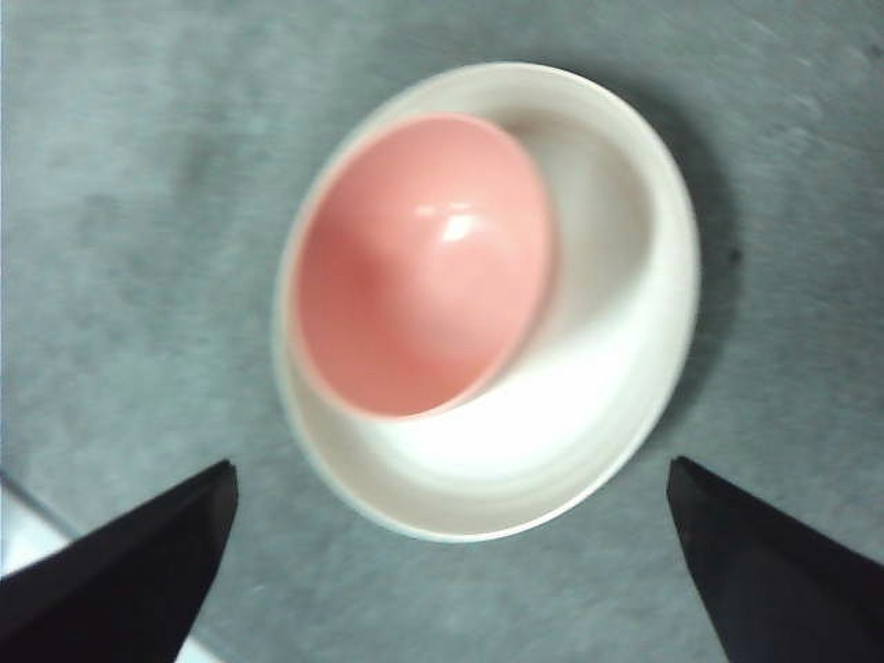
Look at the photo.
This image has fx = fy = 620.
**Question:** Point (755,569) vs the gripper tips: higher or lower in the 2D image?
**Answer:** lower

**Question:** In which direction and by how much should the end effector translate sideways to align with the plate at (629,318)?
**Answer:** right by 6.9 centimetres

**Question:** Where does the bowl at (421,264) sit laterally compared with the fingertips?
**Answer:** left by 1.5 centimetres

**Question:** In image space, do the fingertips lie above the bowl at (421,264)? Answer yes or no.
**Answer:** no

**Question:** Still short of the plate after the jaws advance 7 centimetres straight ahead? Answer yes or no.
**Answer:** yes

